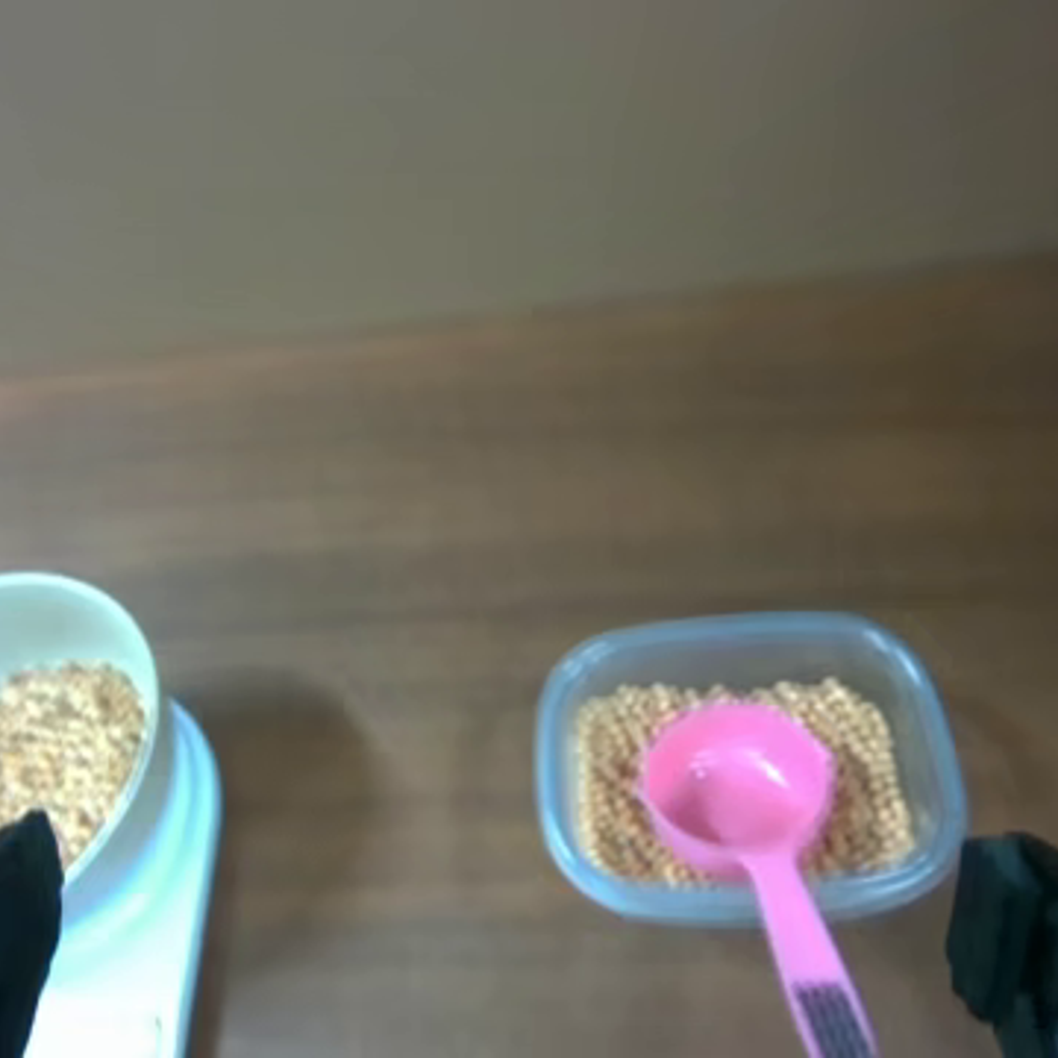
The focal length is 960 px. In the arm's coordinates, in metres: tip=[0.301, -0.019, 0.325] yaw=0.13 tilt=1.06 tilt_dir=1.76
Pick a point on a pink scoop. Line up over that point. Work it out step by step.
Pink scoop: pixel (739, 768)
Going straight down, the gripper lands: below the picture
Gap right in the picture ≈ 0.060 m
Gap up in the picture ≈ 0.128 m
Picture right, in the arm's axes = (cos(yaw), sin(yaw)) = (cos(0.13), sin(0.13)) = (0.992, 0.130)
Picture up, in the arm's axes = (-sin(yaw), cos(yaw)) = (-0.130, 0.992)
Move = gap right · picture right + gap up · picture up = 0.060 · (0.992, 0.130) + 0.128 · (-0.130, 0.992) = (0.043, 0.135) m
Target = tip + move = (0.301, -0.019) + (0.043, 0.135) = (0.344, 0.116) m
Length of the move = √(0.043² + 0.135²) = 0.142 m
Lined up before moving (within 0.02 m)? 0.142 ≥ 0.02, so no
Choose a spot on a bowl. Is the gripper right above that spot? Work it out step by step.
Bowl: pixel (7, 621)
Going straight down, the gripper lands: below the picture
Gap right in the picture ≈ -0.273 m
Gap up in the picture ≈ 0.196 m
Picture right, in the arm's axes = (cos(yaw), sin(yaw)) = (cos(0.13), sin(0.13)) = (0.992, 0.130)
Picture up, in the arm's axes = (-sin(yaw), cos(yaw)) = (-0.130, 0.992)
Move = gap right · picture right + gap up · picture up = -0.273 · (0.992, 0.130) + 0.196 · (-0.130, 0.992) = (-0.296, 0.159) m
Target = tip + move = (0.301, -0.019) + (-0.296, 0.159) = (0.005, 0.140) m
Length of the move = √((-0.296)² + 0.159²) = 0.336 m
Lined up (within 0.02 m)? 0.336 ≥ 0.02, so no
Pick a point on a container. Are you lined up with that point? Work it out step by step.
Container: pixel (745, 650)
Going straight down, the gripper lands: below the picture
Gap right in the picture ≈ 0.067 m
Gap up in the picture ≈ 0.173 m
Picture right, in the arm's axes = (cos(yaw), sin(yaw)) = (cos(0.13), sin(0.13)) = (0.992, 0.130)
Picture up, in the arm's axes = (-sin(yaw), cos(yaw)) = (-0.130, 0.992)
Move = gap right · picture right + gap up · picture up = 0.067 · (0.992, 0.130) + 0.173 · (-0.130, 0.992) = (0.044, 0.180) m
Target = tip + move = (0.301, -0.019) + (0.044, 0.180) = (0.345, 0.161) m
Length of the move = √(0.044² + 0.180²) = 0.185 m
Lined up (within 0.02 m)? 0.185 ≥ 0.02, so no
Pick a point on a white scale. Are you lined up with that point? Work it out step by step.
White scale: pixel (124, 968)
Going straight down, the gripper lands: below the picture
Gap right in the picture ≈ -0.205 m
Gap up in the picture ≈ 0.055 m
Picture right, in the arm's axes = (cos(yaw), sin(yaw)) = (cos(0.13), sin(0.13)) = (0.992, 0.130)
Picture up, in the arm's axes = (-sin(yaw), cos(yaw)) = (-0.130, 0.992)
Move = gap right · picture right + gap up · picture up = -0.205 · (0.992, 0.130) + 0.055 · (-0.130, 0.992) = (-0.211, 0.028) m
Target = tip + move = (0.301, -0.019) + (-0.211, 0.028) = (0.090, 0.009) m
Length of the move = √((-0.211)² + 0.028²) = 0.213 m
Lined up (within 0.02 m)? 0.213 ≥ 0.02, so no
